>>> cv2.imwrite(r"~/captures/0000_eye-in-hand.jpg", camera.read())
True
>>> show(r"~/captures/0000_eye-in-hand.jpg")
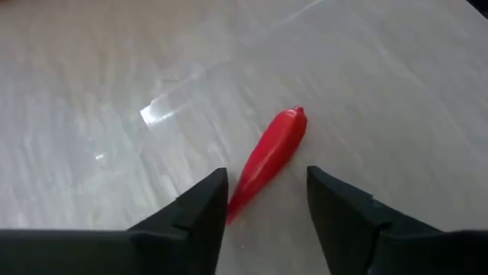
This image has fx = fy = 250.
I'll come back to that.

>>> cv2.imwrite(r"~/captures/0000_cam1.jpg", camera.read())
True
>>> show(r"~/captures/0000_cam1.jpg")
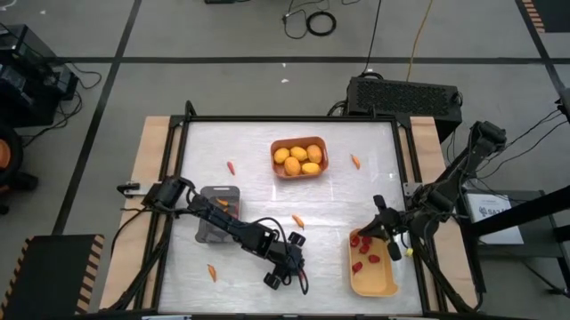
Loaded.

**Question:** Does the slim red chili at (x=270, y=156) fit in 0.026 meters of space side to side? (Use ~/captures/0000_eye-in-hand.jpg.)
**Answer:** Yes

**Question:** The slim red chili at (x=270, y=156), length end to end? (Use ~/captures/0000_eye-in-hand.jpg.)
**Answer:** Roughly 0.054 meters

